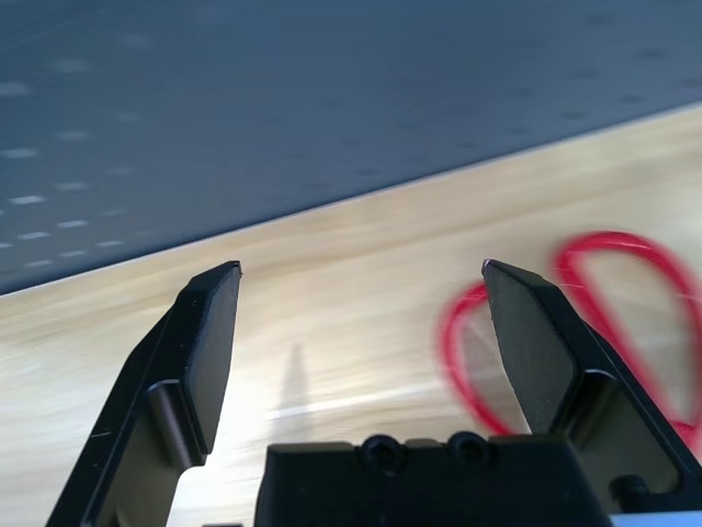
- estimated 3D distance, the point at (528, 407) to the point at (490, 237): 0.126 meters
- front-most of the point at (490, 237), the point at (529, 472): the point at (529, 472)
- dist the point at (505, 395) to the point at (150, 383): 0.154 meters
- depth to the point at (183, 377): 0.078 meters
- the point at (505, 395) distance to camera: 0.186 meters
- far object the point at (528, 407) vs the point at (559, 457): the point at (528, 407)
